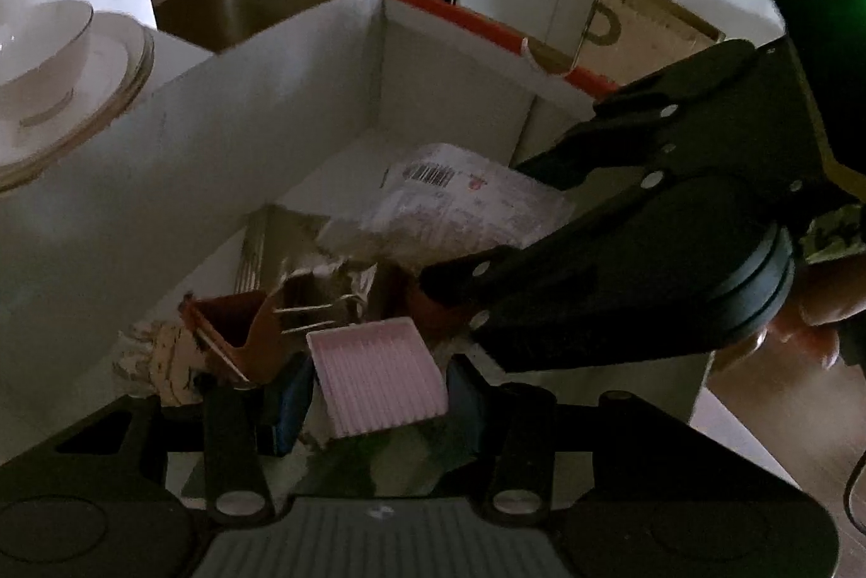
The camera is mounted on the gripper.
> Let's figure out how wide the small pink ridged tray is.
3.9 cm.
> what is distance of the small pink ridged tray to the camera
15.2 cm.
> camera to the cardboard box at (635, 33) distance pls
125.3 cm.
